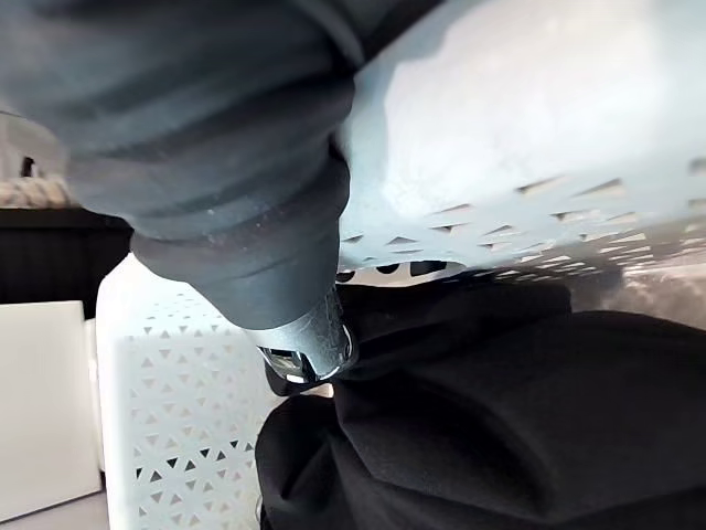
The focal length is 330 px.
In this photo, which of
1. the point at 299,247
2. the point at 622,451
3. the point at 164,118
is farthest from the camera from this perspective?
the point at 622,451

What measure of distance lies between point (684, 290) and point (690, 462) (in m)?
0.09

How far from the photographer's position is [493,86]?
0.166ft

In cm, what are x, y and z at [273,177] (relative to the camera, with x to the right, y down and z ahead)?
(-1.1, -1.6, 5.3)

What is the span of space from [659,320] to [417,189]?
0.364 ft

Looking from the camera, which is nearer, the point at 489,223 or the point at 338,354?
the point at 489,223

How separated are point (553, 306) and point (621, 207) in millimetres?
67

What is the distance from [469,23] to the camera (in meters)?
0.05

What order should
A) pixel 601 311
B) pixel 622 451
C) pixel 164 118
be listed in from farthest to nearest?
pixel 601 311 > pixel 622 451 > pixel 164 118

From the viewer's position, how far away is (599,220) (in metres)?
0.08

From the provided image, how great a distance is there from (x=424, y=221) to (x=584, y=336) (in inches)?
3.42

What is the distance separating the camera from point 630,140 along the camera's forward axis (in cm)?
5.2

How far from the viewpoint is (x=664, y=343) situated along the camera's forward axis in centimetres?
10.6

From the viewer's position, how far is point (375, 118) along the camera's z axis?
0.202ft

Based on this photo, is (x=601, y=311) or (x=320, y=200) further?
(x=601, y=311)

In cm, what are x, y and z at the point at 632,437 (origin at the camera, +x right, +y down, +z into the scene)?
(7.8, 4.4, 8.9)

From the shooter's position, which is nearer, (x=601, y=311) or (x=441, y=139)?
(x=441, y=139)

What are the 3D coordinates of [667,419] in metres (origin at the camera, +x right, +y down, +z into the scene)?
(0.087, 0.038, 0.089)

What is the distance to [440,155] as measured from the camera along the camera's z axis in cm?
6.3

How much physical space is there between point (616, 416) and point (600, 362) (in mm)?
19

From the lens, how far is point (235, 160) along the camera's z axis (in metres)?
0.05

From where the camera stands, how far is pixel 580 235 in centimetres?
9.1

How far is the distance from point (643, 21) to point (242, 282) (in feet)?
0.23
